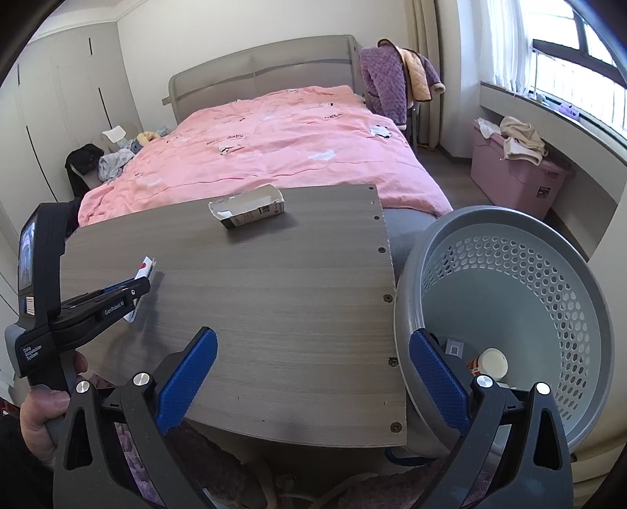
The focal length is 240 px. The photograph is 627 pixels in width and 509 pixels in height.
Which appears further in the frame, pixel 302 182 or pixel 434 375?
pixel 302 182

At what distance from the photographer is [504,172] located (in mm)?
1019

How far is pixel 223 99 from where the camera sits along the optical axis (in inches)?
70.90

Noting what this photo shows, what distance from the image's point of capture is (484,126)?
107.0 centimetres

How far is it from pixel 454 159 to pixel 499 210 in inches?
75.79

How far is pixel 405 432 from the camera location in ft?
0.392

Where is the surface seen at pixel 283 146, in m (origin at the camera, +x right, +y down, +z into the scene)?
(-0.100, -0.390, 0.738)

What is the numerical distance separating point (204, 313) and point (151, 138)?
2.294 meters

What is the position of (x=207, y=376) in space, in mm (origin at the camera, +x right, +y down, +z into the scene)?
(-84, 91, 162)

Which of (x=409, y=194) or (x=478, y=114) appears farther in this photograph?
(x=478, y=114)

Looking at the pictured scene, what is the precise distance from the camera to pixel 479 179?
1343 mm

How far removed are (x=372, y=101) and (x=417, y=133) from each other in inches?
32.89

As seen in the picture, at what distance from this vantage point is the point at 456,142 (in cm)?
152.6

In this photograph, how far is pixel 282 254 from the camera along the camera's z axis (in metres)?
0.247

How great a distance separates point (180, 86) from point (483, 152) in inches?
108.13

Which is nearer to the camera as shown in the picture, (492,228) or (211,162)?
(492,228)

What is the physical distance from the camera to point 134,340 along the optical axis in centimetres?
18.9

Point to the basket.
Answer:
(549,282)
